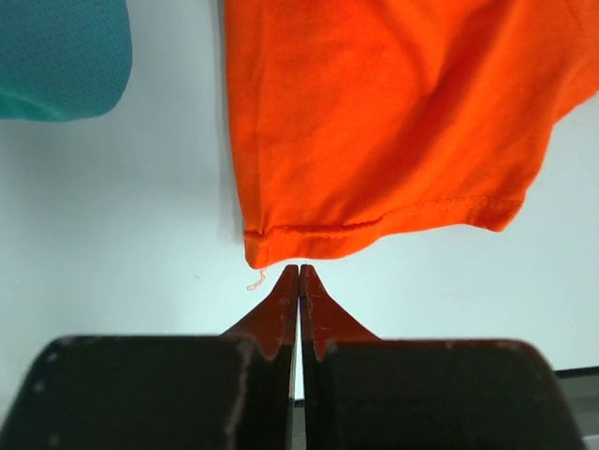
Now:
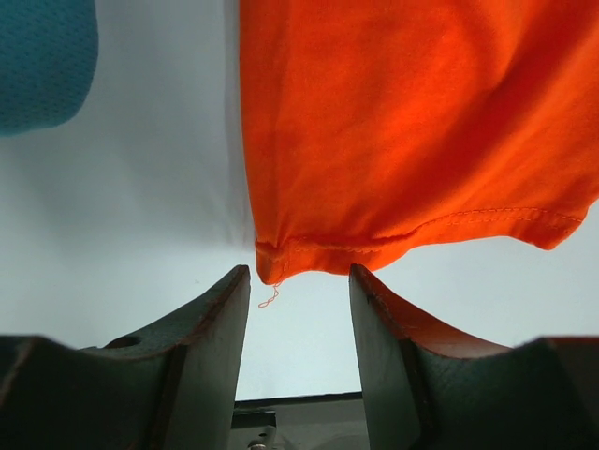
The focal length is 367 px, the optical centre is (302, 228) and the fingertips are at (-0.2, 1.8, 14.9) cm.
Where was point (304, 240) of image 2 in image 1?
[285, 230]
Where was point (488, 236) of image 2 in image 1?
[447, 225]
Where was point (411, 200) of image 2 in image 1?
[374, 190]
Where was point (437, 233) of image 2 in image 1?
[402, 222]
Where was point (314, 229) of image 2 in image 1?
[293, 219]
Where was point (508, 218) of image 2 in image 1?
[462, 207]
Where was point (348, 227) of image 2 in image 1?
[323, 216]
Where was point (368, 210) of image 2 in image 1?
[339, 201]
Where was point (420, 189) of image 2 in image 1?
[381, 181]
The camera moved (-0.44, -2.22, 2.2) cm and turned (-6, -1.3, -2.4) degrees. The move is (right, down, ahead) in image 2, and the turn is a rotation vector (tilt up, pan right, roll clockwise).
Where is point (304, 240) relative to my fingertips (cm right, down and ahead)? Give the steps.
Match in image 1: (285, 230)
Lens distortion: small
With the camera's turn undone = (285, 230) rotated by (6, 1.3, 2.4) degrees = (294, 191)
Shift in y = 191 − 240 = -49 px
Pixels from centre = 191 − 228 = -37 px
Depth = (focal length × move down − pixels from centre × move ahead) / shift = (367 × (-2.22) − (-37) × 2.2) / (-49) = (-814.74 − (-81.4)) / (-49) = -733.34 / (-49) = 15.0 cm
Right of the camera = (x − centre x) × depth / focal length = (304 − 302) × 15.0 / 367 = 0.1 cm
Down from the camera = (y − centre y) × depth / focal length = (240 − 228) × 15.0 / 367 = 0.5 cm
From the fingertips = (right, down, depth) − fingertips = (0.1, 0.5, 15.0) − (-0.2, 1.8, 14.9) = (0.3, -1.3, 0.1) cm
Would the fingertips close on that exact spot? maybe
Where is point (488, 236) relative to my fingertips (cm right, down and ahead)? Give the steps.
Match in image 1: (447, 225)
Lens distortion: small
With the camera's turn undone = (447, 225) rotated by (6, 1.3, 2.4) degrees = (458, 193)
Shift in y = 193 − 236 = -43 px
Pixels from centre = 193 − 228 = -35 px
Depth = (focal length × move down − pixels from centre × move ahead) / shift = (367 × (-2.22) − (-35) × 2.2) / (-43) = (-814.74 − (-77)) / (-43) = -737.74 / (-43) = 17.2 cm
Right of the camera = (x − centre x) × depth / focal length = (488 − 302) × 17.2 / 367 = 8.7 cm
Down from the camera = (y − centre y) × depth / focal length = (236 − 228) × 17.2 / 367 = 0.4 cm
From the fingertips = (right, down, depth) − fingertips = (8.7, 0.4, 17.2) − (-0.2, 1.8, 14.9) = (8.9, -1.4, 2.3) cm
Would the fingertips close on that exact spot? no
